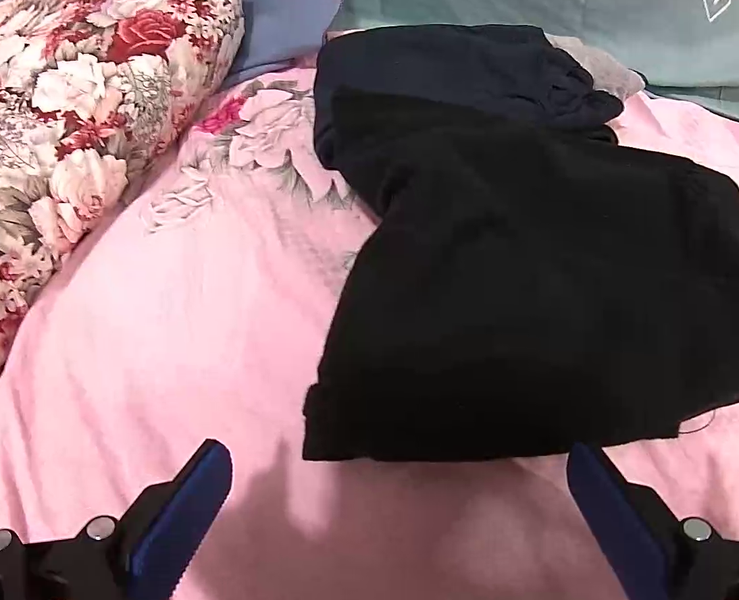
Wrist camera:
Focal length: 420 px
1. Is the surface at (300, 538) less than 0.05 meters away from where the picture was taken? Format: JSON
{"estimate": false}
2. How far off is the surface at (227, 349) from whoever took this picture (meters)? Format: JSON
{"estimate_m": 0.191}
